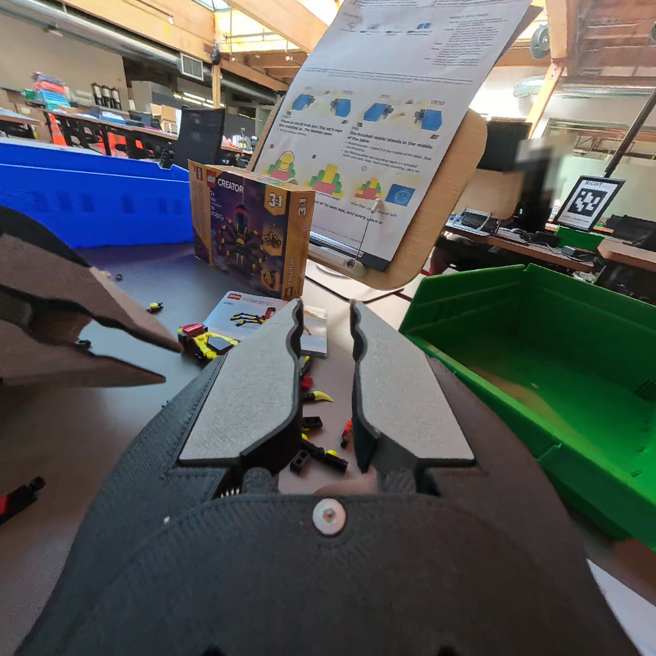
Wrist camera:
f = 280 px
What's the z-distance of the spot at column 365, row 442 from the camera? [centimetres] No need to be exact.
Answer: 7 cm
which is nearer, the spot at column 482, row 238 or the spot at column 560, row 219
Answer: the spot at column 482, row 238
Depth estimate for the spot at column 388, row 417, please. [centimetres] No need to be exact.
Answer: 7 cm
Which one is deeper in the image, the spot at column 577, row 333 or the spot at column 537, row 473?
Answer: the spot at column 577, row 333
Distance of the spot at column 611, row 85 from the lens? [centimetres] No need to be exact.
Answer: 433 cm
